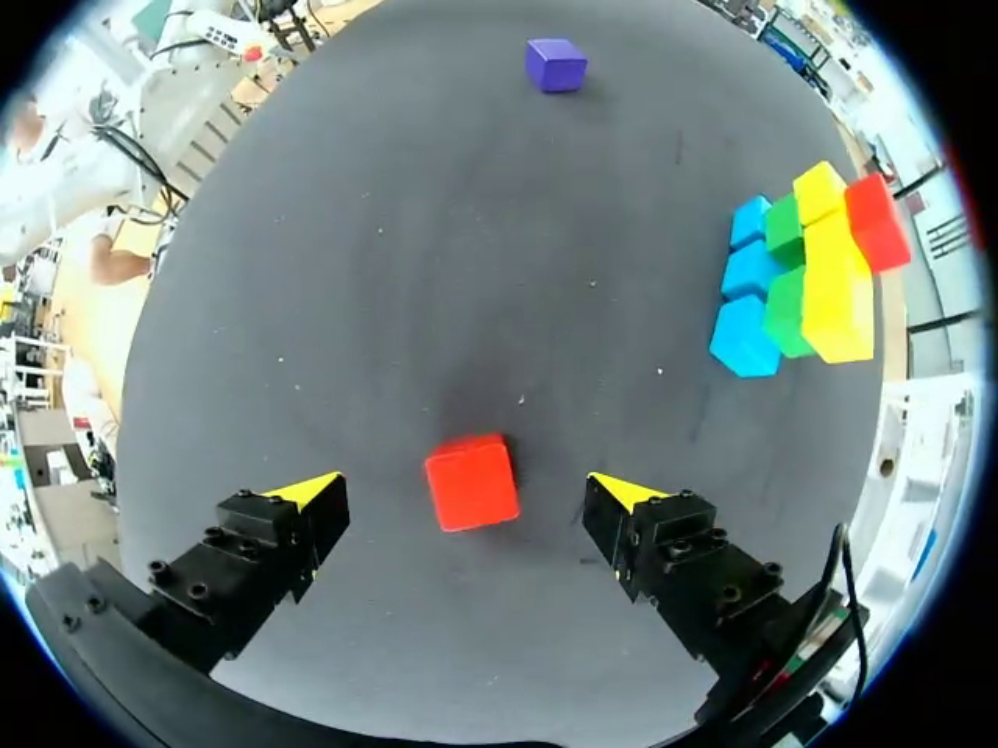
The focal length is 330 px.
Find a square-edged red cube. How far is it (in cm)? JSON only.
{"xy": [470, 471], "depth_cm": 11.1}
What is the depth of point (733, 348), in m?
0.13
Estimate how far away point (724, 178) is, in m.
0.15
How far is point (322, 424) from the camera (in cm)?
14.6
